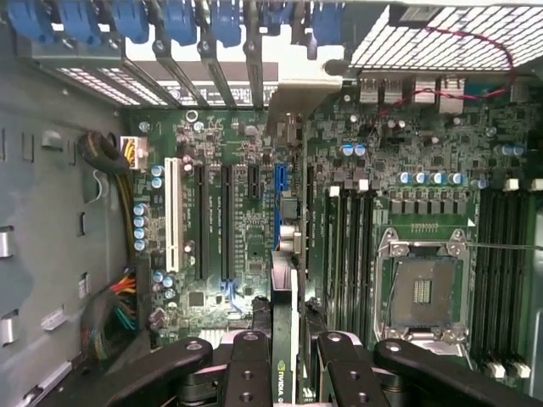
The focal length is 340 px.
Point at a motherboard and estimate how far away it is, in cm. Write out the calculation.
Pixel: (396, 209)
Opposite edges: (138, 254), (533, 228)
Size in pixels = sqrt((533 - 138)^2 + (254 - 228)^2) = 396 px
True size: about 31.7 cm
Depth = focal length * true size / size in pixels = 340 * 31.7 / 396 = 27.2 cm
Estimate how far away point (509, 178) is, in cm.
26.0
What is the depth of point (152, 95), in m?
0.218
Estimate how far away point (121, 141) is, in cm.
23.5
